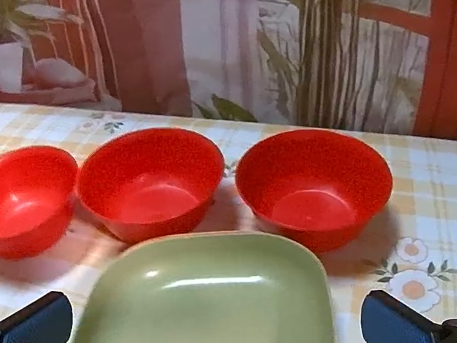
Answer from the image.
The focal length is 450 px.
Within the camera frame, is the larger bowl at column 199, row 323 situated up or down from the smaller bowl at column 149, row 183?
down
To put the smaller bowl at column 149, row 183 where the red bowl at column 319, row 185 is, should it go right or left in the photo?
right
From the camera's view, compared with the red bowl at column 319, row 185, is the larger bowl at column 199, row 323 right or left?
left
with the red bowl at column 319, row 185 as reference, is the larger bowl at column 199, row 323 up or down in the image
down
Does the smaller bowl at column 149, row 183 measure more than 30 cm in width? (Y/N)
N
